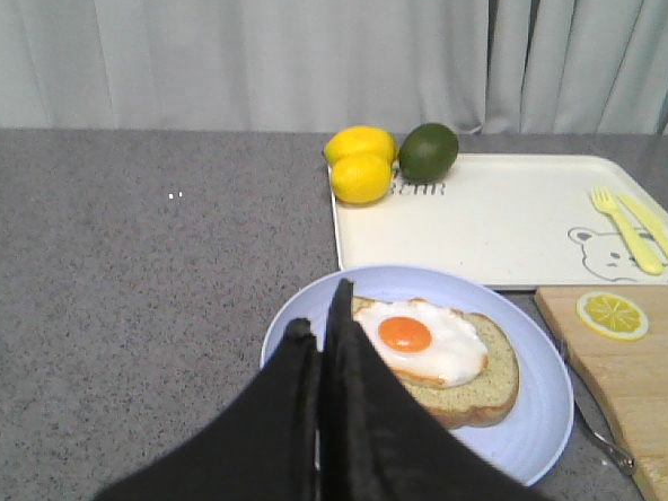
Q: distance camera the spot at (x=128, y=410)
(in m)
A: 0.404 meters
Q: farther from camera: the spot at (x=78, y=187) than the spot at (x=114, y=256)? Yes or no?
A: yes
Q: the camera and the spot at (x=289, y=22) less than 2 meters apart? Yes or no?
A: yes
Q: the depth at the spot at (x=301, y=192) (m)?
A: 0.655 meters
